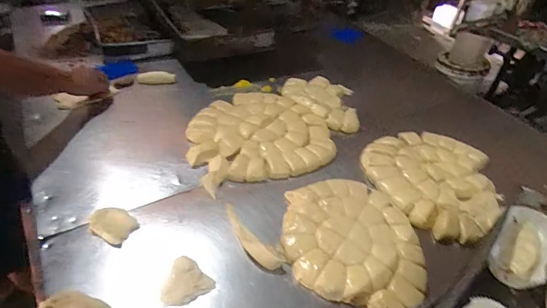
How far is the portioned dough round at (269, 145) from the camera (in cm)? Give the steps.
Edges: (186, 159), (326, 122)
Physical span ≈ 35.0 cm
Apparent span = √((326 - 186)² + (159 - 122)²) = 145 px
Focal length ≈ 360 px
Depth = focal length · physical span / apparent span = 360 · 35.0 / 145 = 86.9 cm
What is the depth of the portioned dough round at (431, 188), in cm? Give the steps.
Edges: (372, 184), (494, 185)
Physical span ≈ 27.2 cm
Apparent span = √((494 - 372)² + (185 - 184)²) = 122 px
Depth = focal length · physical span / apparent span = 360 · 27.2 / 122 = 80.3 cm
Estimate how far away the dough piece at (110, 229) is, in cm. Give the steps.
Edges: (94, 211), (127, 238)
Physical span ≈ 7.6 cm
Apparent span = √((127 - 94)² + (238 - 211)²) = 43 px
Depth = focal length · physical span / apparent span = 360 · 7.6 / 43 = 63.6 cm
